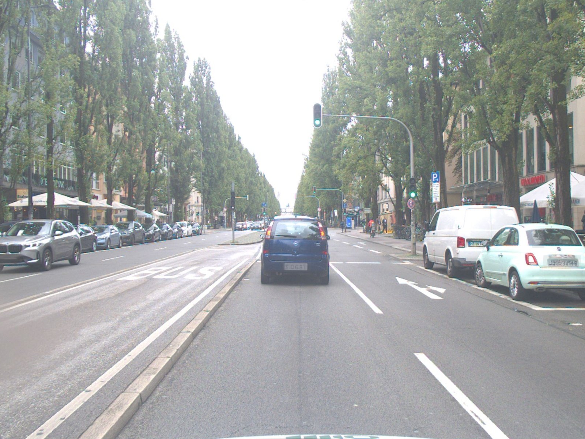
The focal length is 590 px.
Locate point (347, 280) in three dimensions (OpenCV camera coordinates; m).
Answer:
(1.45, 1.51, 15.45)

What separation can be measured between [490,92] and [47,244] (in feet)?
60.9

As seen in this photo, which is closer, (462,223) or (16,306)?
(16,306)

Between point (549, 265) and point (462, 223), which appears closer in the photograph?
point (549, 265)

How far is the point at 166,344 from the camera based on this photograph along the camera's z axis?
6.82 meters

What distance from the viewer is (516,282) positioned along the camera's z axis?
11897mm

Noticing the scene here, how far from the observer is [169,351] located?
6.47m

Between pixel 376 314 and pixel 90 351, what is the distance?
4831 millimetres

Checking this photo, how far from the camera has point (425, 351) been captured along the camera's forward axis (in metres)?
7.03

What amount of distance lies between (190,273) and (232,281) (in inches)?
95.8

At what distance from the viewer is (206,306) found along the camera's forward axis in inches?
385

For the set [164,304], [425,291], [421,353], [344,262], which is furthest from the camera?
[344,262]

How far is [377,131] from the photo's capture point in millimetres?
46285

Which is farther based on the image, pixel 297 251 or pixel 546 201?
pixel 546 201

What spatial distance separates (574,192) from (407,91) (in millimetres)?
18301

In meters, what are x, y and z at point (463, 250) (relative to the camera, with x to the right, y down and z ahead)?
(4.60, 0.80, 15.86)

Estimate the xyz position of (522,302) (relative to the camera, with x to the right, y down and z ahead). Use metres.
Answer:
(4.51, 1.55, 11.52)

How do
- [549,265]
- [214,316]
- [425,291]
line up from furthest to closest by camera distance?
1. [425,291]
2. [549,265]
3. [214,316]

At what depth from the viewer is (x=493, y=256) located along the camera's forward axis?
1330 centimetres

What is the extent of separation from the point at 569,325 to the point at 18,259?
16666mm

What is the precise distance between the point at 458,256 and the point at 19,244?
1373cm

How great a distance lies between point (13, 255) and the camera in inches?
753

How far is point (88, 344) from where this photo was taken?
6761 millimetres
